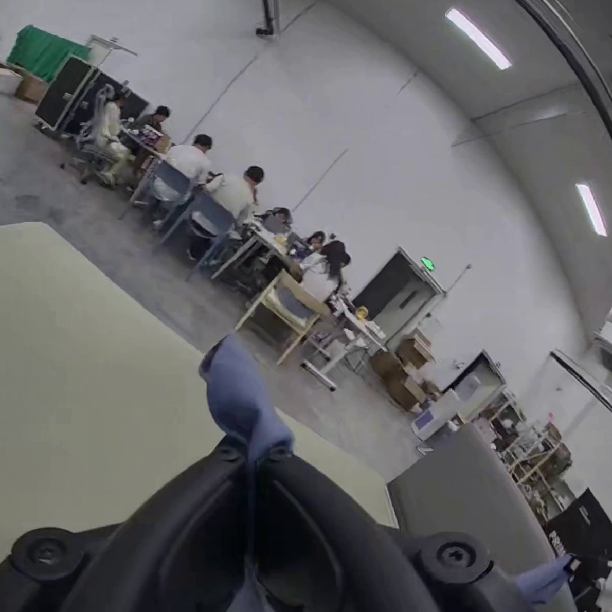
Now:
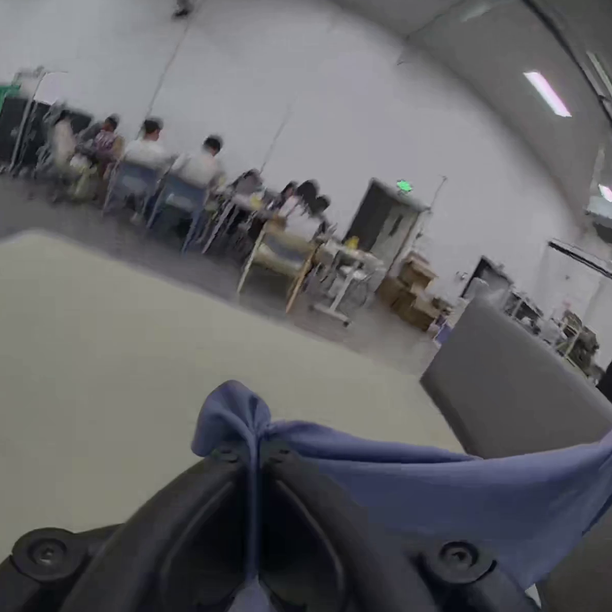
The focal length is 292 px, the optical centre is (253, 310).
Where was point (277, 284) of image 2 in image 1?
[276, 332]
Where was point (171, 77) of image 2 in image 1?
[235, 91]
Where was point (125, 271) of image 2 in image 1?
[121, 302]
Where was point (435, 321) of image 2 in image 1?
[419, 404]
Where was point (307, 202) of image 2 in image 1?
[329, 263]
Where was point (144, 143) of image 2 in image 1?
[189, 150]
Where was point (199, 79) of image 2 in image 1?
[261, 101]
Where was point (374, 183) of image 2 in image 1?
[399, 252]
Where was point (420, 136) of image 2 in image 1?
[457, 219]
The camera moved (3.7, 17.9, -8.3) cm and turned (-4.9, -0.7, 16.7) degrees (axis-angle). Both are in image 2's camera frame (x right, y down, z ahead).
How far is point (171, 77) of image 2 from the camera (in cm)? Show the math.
Same point in image 1: (235, 91)
Lens distortion: too large to triangulate
Depth by eye ≈ 427.0 cm
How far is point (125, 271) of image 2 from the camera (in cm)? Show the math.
Same point in image 1: (121, 302)
Lens distortion: too large to triangulate
Depth by eye ≈ 109.0 cm
